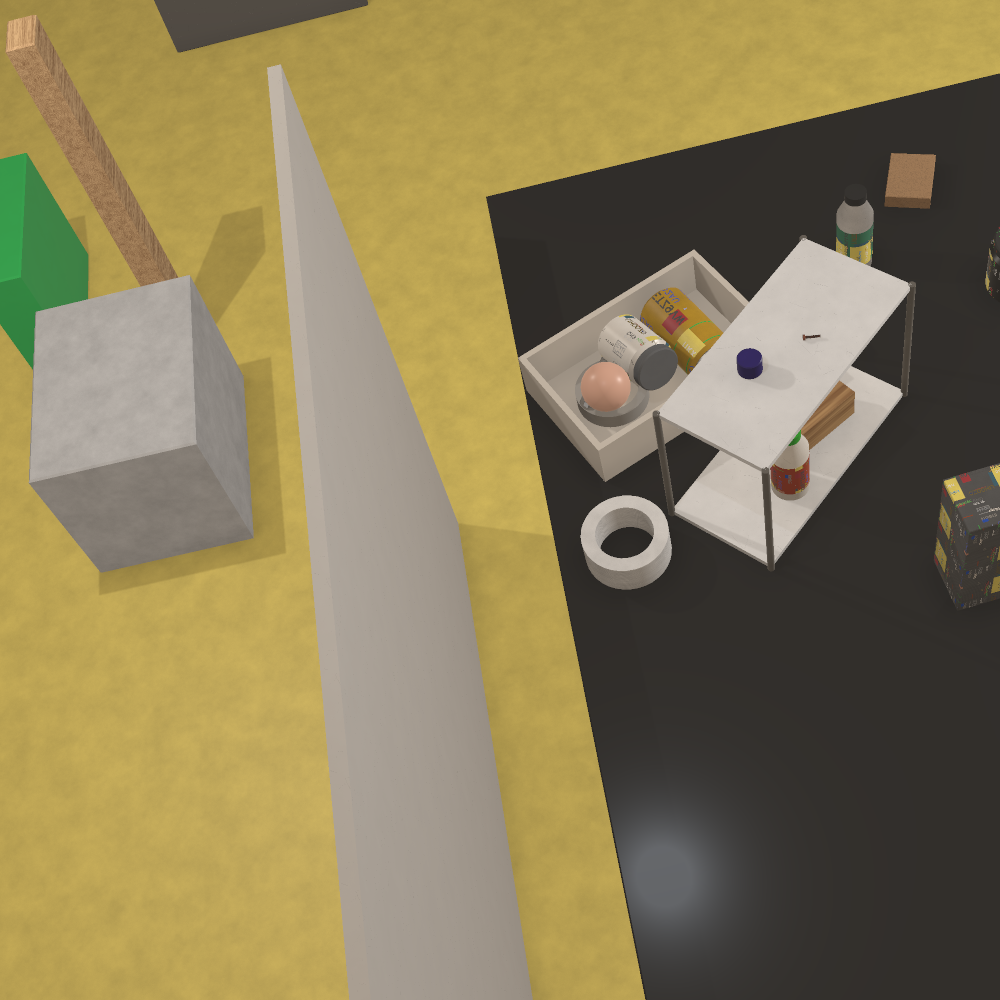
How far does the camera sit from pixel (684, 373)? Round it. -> The camera sees pixel (684, 373) at a depth of 2.1 m.
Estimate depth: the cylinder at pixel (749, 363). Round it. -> The range from the camera to the cylinder at pixel (749, 363) is 1.8 m.
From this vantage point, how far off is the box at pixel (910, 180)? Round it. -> The z-distance from the camera to the box at pixel (910, 180) is 2.2 m.
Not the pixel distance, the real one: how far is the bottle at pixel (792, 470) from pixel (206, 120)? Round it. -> Taking depth into account, the bottle at pixel (792, 470) and pixel (206, 120) are 2.5 m apart.
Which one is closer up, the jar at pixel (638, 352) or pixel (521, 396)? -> Between the jar at pixel (638, 352) and pixel (521, 396), the one more in the foreground is the jar at pixel (638, 352).
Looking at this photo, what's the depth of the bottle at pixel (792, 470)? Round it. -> From the viewpoint of this photo, the bottle at pixel (792, 470) is 1.9 m away.
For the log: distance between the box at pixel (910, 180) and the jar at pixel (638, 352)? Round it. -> The segment joining the box at pixel (910, 180) and the jar at pixel (638, 352) has a length of 0.5 m.
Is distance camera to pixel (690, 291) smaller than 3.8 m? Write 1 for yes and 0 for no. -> 1
